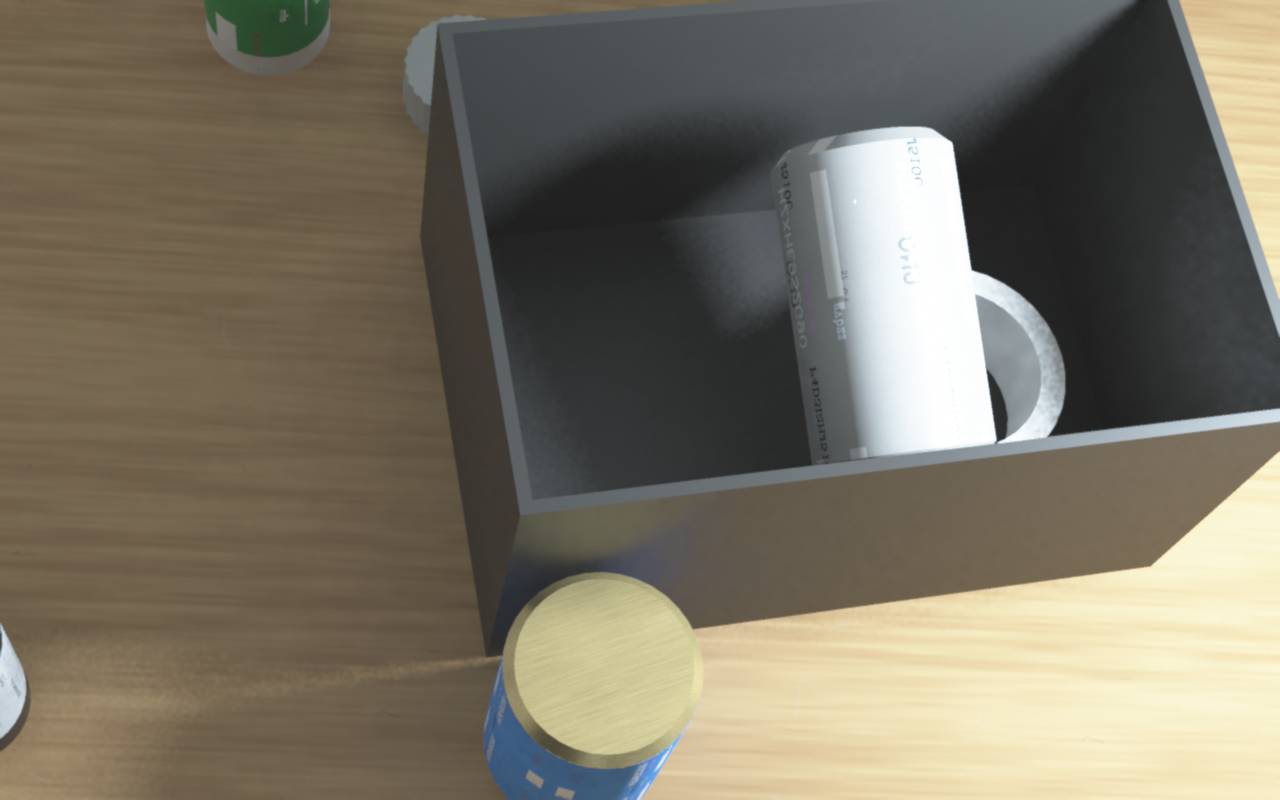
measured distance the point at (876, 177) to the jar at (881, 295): 0.05 m
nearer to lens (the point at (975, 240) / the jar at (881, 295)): the jar at (881, 295)
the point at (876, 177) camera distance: 0.78 m
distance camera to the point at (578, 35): 0.78 m
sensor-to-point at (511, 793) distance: 0.80 m
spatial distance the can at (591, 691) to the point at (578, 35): 0.25 m
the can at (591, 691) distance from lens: 0.73 m
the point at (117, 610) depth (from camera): 0.83 m
